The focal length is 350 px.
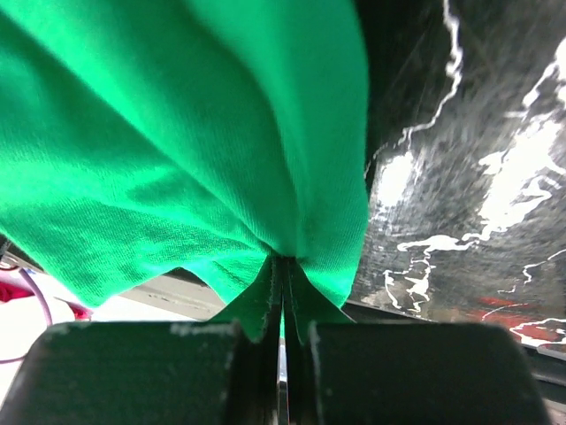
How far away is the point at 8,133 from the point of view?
10.0 centimetres

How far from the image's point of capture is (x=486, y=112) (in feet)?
0.23

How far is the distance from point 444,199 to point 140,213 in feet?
0.33

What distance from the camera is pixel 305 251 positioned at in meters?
0.12

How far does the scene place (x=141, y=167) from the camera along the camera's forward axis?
10.9 centimetres

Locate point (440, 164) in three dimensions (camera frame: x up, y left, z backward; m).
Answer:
(0.013, -0.038, -0.084)

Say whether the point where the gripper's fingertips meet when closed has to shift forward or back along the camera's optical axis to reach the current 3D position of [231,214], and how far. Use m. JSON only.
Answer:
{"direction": "back", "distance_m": 0.032}

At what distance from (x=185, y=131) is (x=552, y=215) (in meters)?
0.10

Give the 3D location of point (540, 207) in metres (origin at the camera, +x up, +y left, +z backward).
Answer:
(0.002, -0.064, -0.086)

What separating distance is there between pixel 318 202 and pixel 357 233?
1.9 cm

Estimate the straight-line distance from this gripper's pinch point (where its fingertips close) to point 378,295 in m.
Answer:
0.05

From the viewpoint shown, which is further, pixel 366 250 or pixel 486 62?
pixel 366 250

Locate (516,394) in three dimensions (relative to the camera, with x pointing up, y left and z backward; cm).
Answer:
(-1.6, -2.0, -3.0)

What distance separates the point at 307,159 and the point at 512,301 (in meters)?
0.10

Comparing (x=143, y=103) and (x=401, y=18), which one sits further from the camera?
(x=143, y=103)

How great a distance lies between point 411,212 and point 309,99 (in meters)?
0.05

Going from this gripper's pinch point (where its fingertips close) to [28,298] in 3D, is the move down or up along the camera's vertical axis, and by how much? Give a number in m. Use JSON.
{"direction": "down", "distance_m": 0.134}

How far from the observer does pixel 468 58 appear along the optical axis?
61 millimetres

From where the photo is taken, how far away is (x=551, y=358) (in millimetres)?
192

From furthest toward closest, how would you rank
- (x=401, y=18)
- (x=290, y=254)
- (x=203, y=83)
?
(x=290, y=254) > (x=203, y=83) > (x=401, y=18)

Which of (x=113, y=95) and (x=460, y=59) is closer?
(x=460, y=59)

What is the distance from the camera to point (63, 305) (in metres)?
0.62

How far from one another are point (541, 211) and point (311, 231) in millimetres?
63

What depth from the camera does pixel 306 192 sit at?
103mm

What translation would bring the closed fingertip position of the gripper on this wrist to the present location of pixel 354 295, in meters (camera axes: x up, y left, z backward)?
(-0.021, -0.036, -0.027)

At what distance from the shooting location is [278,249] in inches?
4.83

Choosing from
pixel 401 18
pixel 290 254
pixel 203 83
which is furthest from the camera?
pixel 290 254
